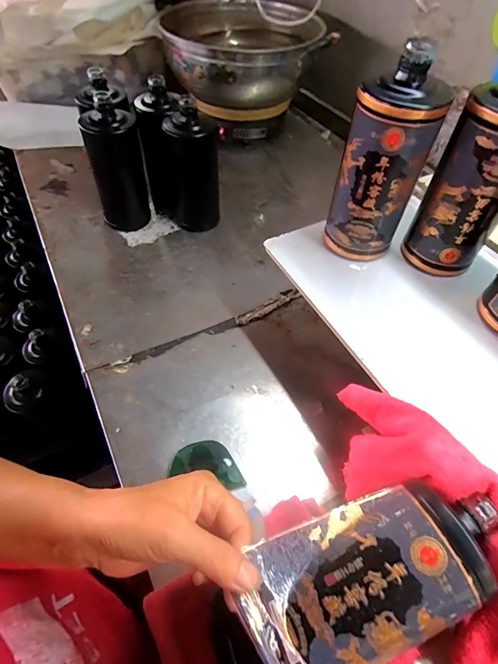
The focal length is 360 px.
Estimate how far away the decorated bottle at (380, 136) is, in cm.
36.0
